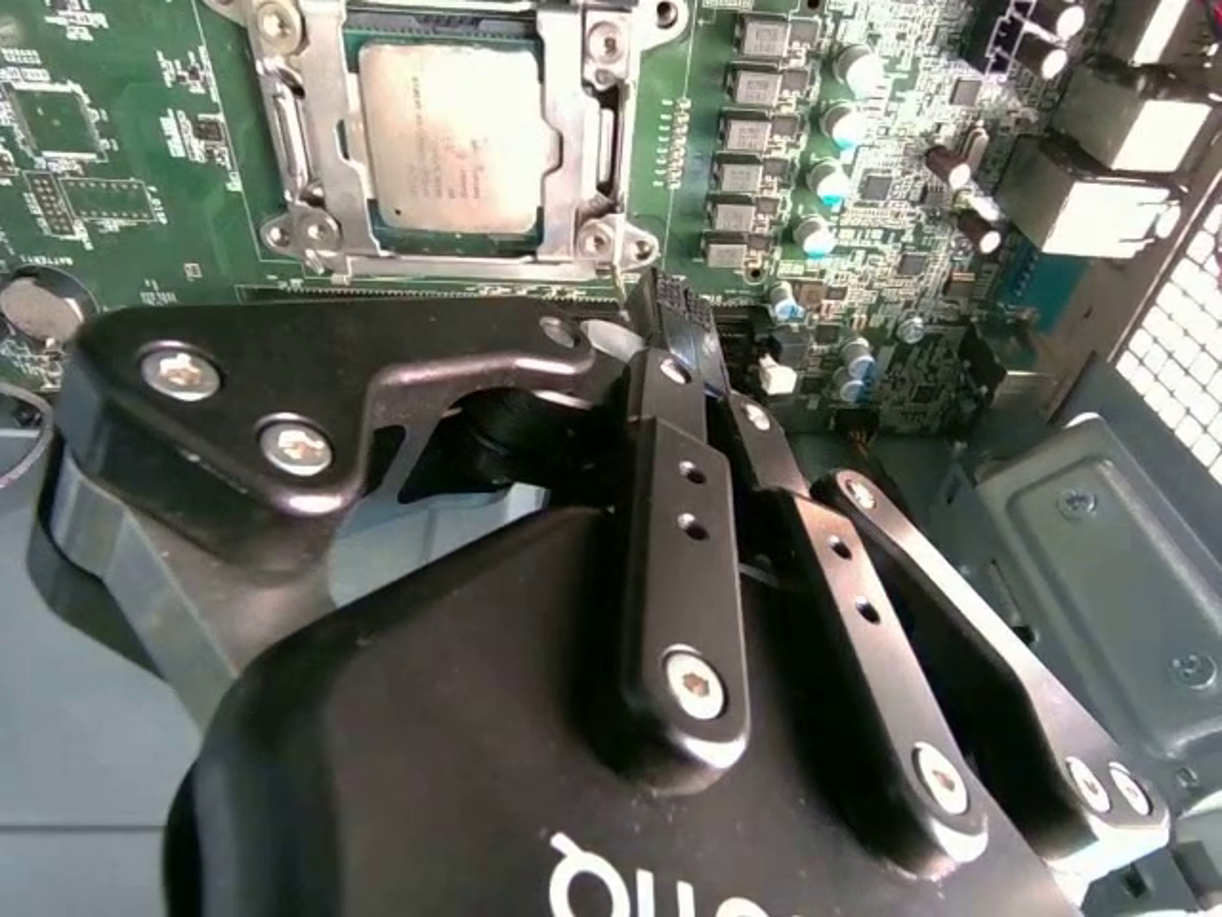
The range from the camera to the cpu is 175 mm.
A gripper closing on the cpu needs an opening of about 44 mm.
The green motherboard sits 185 mm from the camera.
